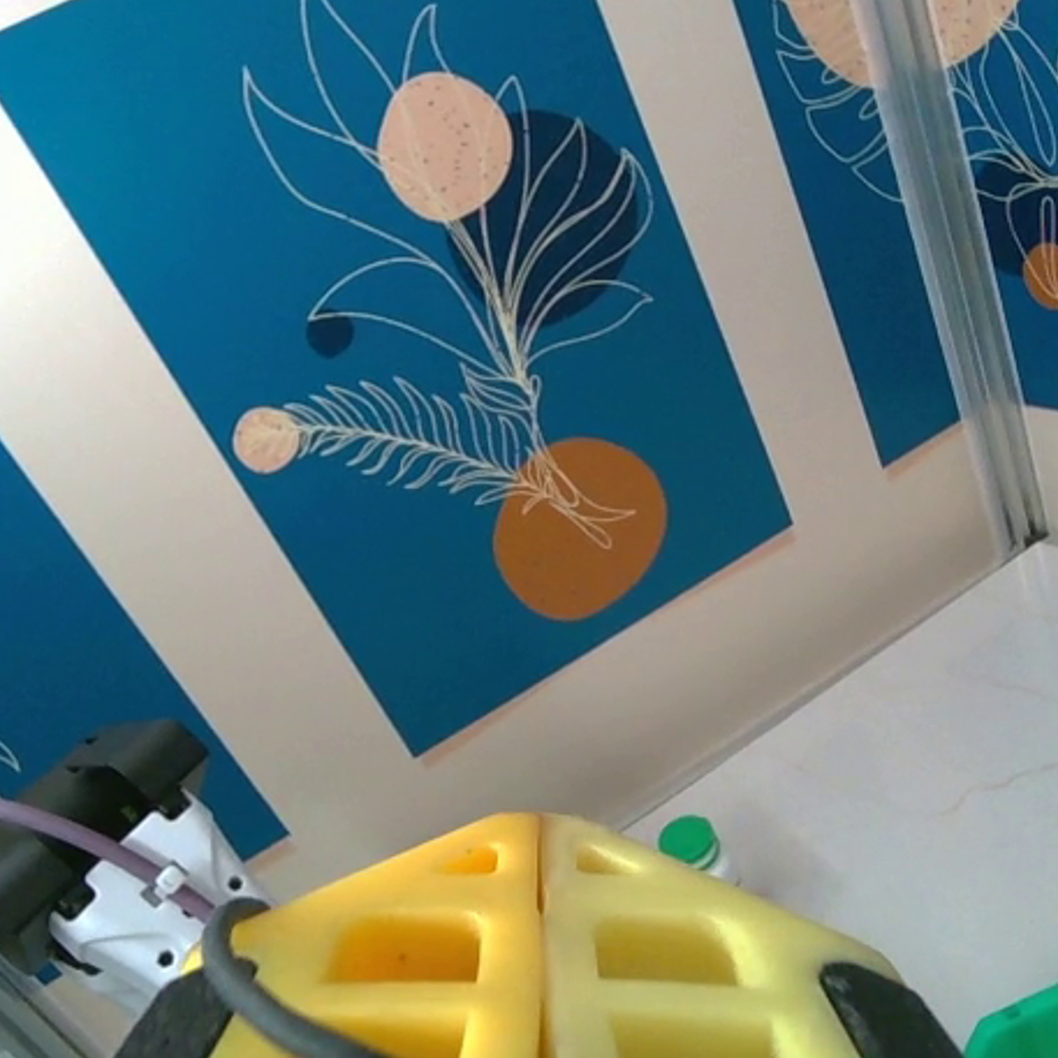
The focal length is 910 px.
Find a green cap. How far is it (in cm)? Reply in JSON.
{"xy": [693, 841], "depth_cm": 61.0}
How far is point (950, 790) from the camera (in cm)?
68.7
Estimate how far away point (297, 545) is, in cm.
71.8
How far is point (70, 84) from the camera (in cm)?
59.0
